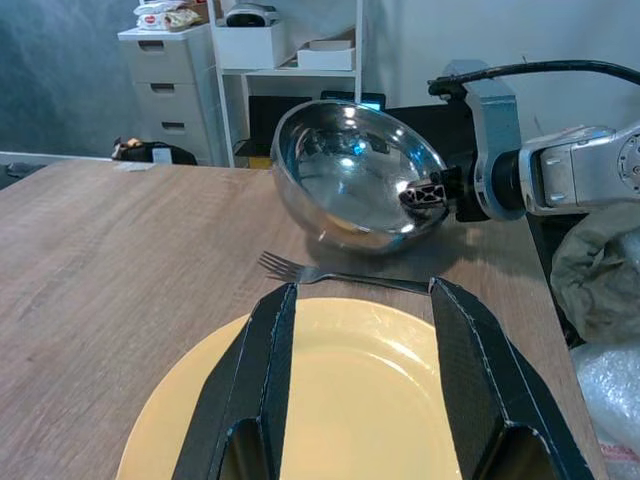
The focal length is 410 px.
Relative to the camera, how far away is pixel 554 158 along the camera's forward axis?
287 mm

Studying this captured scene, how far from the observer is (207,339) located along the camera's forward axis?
271 millimetres

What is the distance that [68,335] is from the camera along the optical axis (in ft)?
1.006

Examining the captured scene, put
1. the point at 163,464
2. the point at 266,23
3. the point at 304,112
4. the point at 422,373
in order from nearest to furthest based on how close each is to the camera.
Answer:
the point at 163,464 → the point at 422,373 → the point at 304,112 → the point at 266,23

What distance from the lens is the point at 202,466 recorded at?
0.062m

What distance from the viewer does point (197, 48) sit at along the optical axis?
137.7 centimetres

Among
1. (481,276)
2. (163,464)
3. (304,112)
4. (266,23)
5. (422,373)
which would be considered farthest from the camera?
(266,23)

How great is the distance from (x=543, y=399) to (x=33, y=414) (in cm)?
29.6

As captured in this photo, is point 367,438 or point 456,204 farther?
point 456,204

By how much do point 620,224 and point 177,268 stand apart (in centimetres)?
97.9

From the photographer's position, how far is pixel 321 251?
0.375 metres

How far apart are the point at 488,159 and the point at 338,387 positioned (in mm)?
214

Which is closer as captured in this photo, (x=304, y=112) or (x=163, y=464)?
(x=163, y=464)

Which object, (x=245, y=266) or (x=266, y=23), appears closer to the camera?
(x=245, y=266)

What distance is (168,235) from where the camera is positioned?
418mm

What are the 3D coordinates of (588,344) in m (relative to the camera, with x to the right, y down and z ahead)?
(0.571, 0.227, 0.869)

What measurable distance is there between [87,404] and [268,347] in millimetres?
240

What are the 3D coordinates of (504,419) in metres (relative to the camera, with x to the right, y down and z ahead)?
(0.029, 0.029, 0.065)

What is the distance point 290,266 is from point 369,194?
0.108 m

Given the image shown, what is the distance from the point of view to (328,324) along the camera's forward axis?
284 mm

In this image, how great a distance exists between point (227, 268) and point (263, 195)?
138mm

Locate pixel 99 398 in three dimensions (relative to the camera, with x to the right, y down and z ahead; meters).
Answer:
(-0.144, 0.102, 0.259)

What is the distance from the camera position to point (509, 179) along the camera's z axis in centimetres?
31.7
